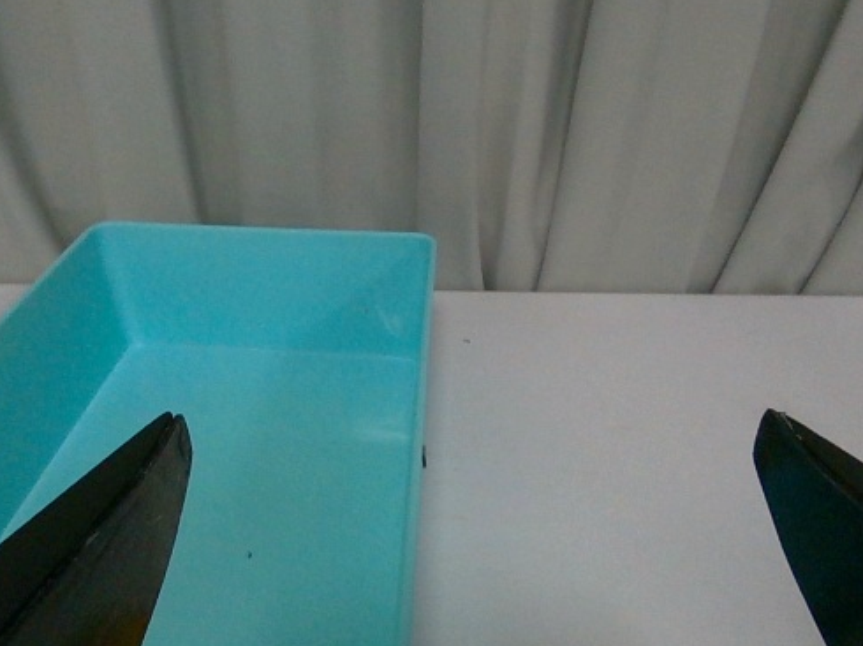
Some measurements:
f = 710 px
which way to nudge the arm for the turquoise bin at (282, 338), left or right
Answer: left
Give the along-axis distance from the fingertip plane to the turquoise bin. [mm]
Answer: around 356 millimeters
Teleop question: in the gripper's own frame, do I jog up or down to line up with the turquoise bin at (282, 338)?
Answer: down
